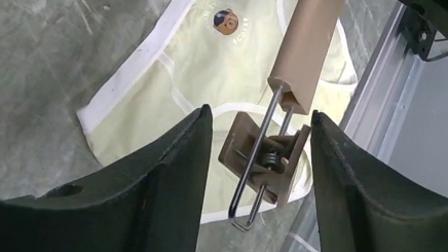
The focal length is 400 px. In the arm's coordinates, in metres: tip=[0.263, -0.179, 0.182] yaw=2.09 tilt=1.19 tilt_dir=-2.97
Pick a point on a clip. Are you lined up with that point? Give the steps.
Clip: at (263, 159)
Where the gripper would land, going straight down: (253, 119)
Error right in the picture ~ 0.003 m
Error up in the picture ~ -0.015 m
Picture right, in the arm's axes = (cos(yaw), sin(yaw)) = (cos(2.09), sin(2.09)) = (-0.496, 0.868)
Picture up, in the arm's axes = (-sin(yaw), cos(yaw)) = (-0.868, -0.496)
Move = error right * picture right + error up * picture up = 0.003 * (-0.496, 0.868) + (-0.015) * (-0.868, -0.496) = (0.012, 0.010) m
Target = tip + move = (0.263, -0.179) + (0.012, 0.010) = (0.275, -0.169) m
Distance to move = sqrt(0.012**2 + 0.010**2) = 0.016 m
Lined up (within 0.02 m)? 0.016 < 0.02, so yes
